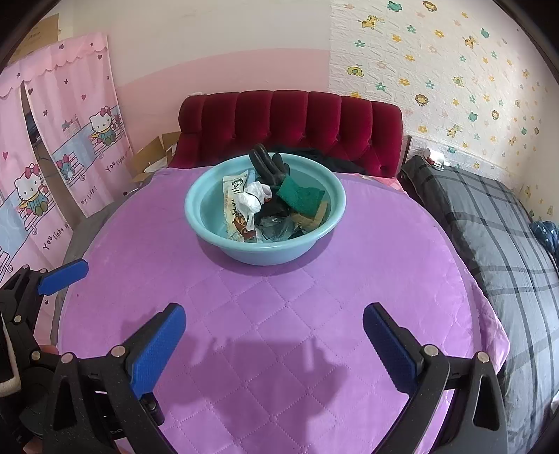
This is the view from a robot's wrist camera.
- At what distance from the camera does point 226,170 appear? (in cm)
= 43.3
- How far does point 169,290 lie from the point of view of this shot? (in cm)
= 32.0
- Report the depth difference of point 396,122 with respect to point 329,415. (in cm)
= 75.2
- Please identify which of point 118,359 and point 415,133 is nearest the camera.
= point 118,359
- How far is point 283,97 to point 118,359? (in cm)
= 118.5
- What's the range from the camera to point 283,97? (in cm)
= 98.4
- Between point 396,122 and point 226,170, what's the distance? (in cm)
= 99.8
